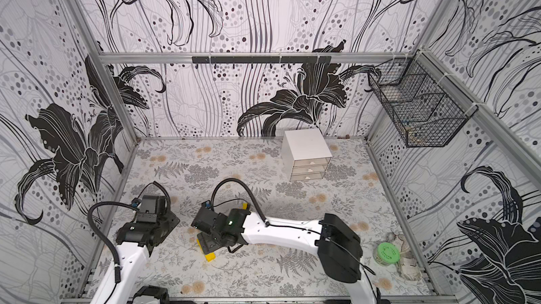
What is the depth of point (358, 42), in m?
0.92
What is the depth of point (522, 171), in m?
0.57
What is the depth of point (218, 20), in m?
0.85
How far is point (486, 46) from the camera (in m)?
0.69
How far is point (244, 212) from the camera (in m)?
0.61
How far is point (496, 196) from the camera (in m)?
0.66
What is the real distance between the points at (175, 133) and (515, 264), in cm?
126.0
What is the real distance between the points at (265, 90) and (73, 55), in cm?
71.1
